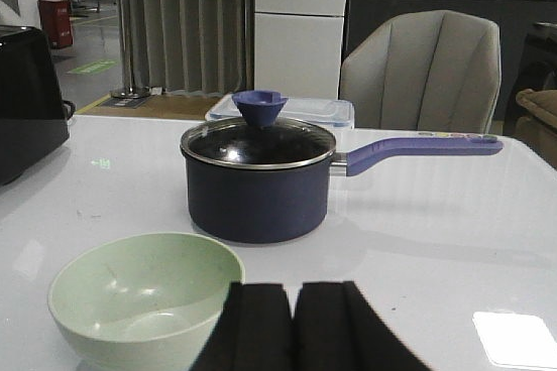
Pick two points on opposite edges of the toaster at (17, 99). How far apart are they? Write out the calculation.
Real size ≈ 19.6 cm
Endpoints: (17, 26), (17, 176)
Size in pixels = 176 − 26 = 150 px
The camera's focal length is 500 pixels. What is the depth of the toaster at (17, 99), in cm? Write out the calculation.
Distance from the camera = focal length × real size / size in pixels = 500 × 19.6 / 150 = 65.3 cm
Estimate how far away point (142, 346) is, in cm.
31.3
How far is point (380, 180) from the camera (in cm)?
70.2
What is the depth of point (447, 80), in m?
1.543
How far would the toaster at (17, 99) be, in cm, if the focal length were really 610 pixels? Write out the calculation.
Distance from the camera = focal length × real size / size in pixels = 610 × 19.6 / 150 = 79.7 cm
